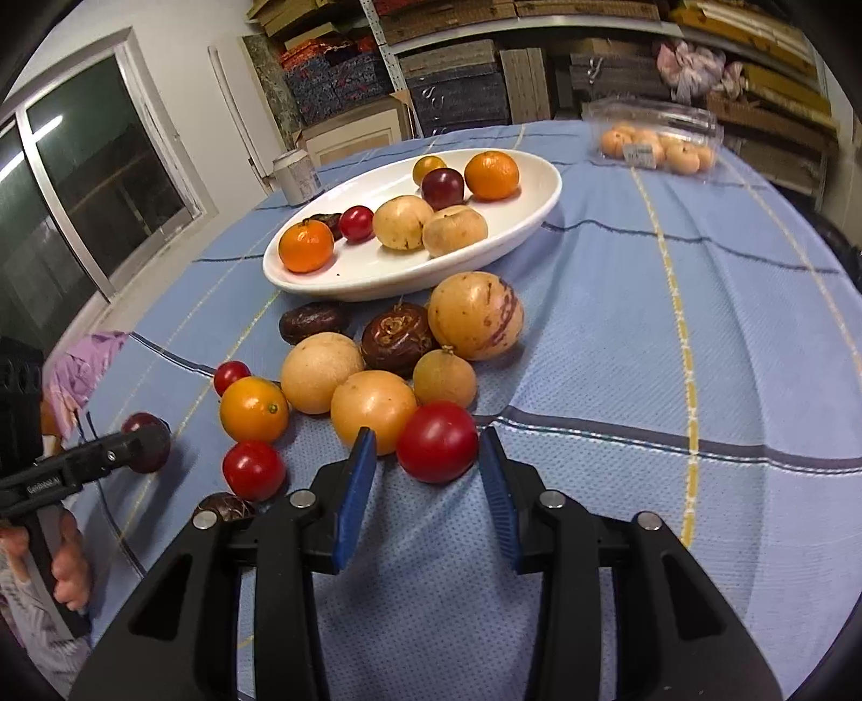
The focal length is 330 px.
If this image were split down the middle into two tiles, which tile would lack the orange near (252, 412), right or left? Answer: Right.
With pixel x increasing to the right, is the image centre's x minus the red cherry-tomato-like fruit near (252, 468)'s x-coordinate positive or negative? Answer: Positive.
